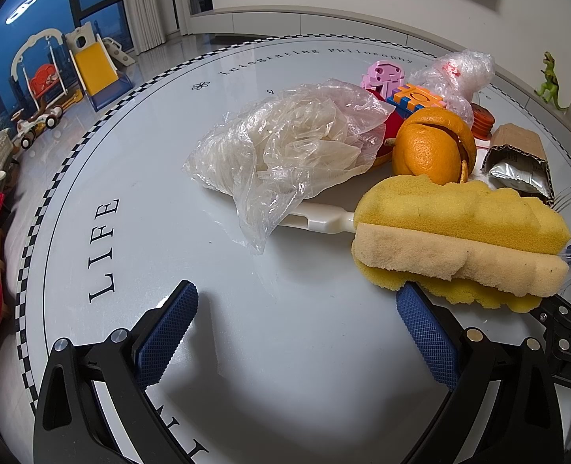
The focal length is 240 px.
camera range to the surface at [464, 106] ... 16.3 centimeters.
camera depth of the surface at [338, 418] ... 9.0 centimeters.
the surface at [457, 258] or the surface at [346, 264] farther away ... The surface at [346, 264].
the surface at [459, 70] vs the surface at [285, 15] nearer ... The surface at [459, 70].
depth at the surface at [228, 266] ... 13.7 centimeters.
